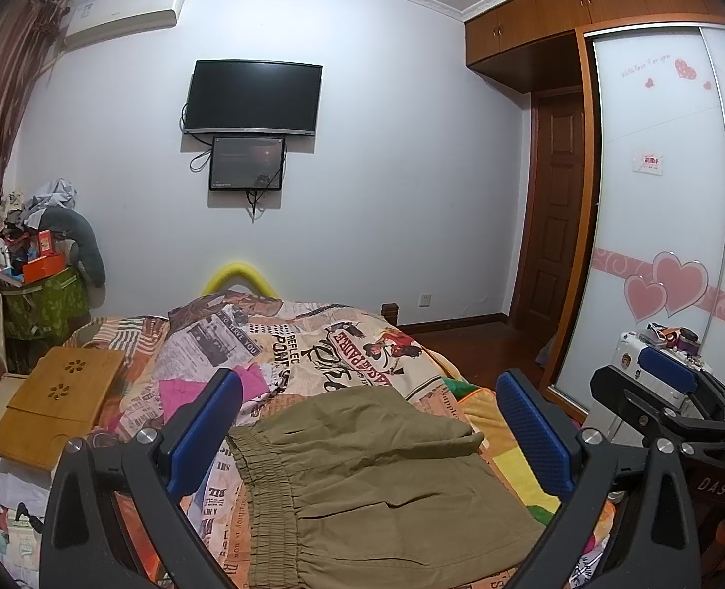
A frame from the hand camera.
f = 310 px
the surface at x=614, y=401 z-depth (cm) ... 9.8
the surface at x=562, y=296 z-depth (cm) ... 188.8
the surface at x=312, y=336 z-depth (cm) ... 88.2
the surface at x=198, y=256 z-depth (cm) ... 153.0
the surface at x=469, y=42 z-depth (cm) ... 158.2
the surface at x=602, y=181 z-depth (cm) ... 101.9
